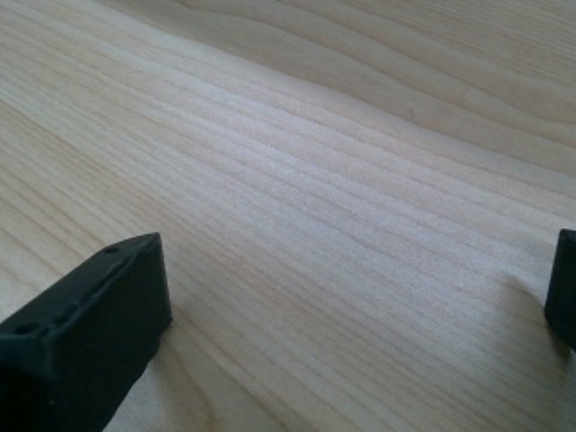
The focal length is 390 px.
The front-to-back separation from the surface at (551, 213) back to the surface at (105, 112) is 29 mm.
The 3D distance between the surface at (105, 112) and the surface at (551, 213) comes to 142 mm.
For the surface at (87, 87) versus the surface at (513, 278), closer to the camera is the surface at (513, 278).
